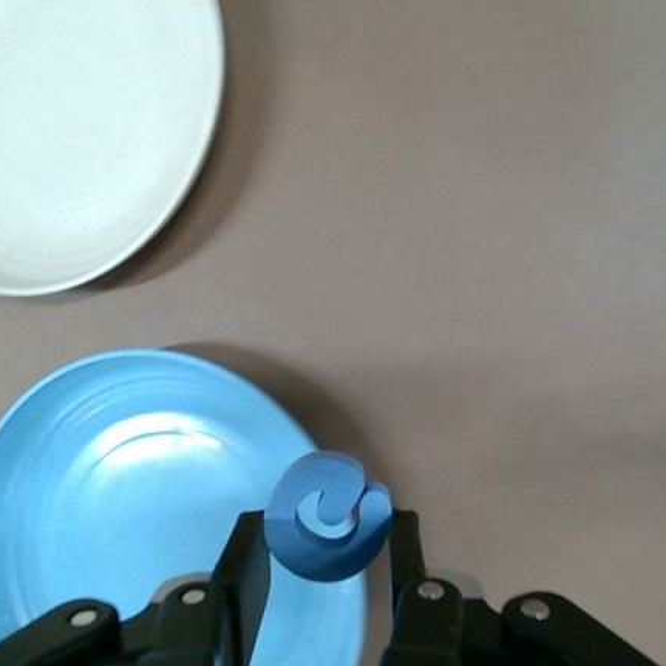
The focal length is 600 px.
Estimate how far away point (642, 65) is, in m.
0.24
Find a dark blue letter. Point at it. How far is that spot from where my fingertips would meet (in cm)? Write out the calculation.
Where the fingertips would meet: pixel (327, 541), depth ≈ 16.4 cm
Dark blue letter: pixel (328, 515), depth ≈ 15.2 cm
Ahead = object depth − fingertip depth = 15.2 − 16.4 = -1.2 cm
Right of the fingertips ≈ 0.1 cm
Down from the fingertips ≈ -1.1 cm
Straight-line distance = √(ahead² + right² + down²) = √((-1.2)² + 0.1² + (-1.1)²) = 1.6 cm
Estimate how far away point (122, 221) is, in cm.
30.5
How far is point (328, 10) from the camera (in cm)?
26.8
